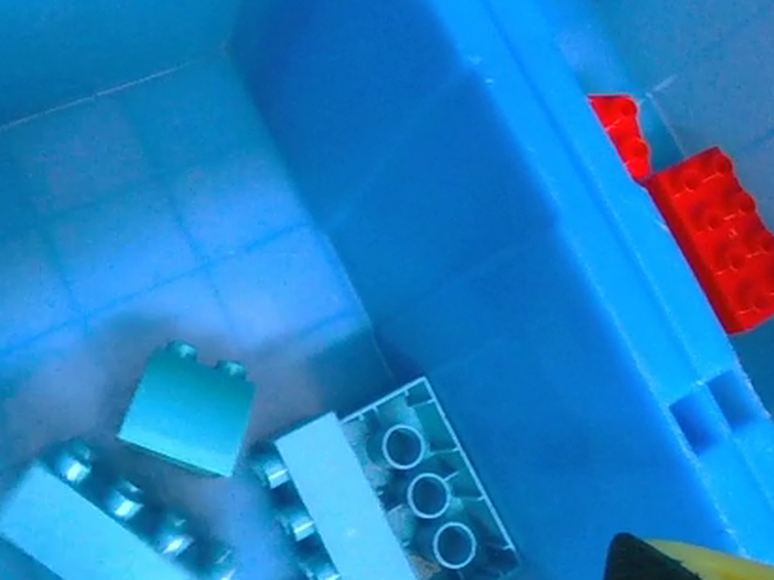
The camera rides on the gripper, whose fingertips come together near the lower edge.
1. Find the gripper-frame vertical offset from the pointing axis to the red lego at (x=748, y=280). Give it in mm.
down by 37 mm
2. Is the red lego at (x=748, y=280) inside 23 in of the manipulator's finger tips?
yes
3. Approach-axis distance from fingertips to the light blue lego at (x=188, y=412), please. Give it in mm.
about 96 mm
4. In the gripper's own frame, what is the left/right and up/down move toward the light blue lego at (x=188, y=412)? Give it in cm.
left by 3.0 cm, then down by 4.3 cm
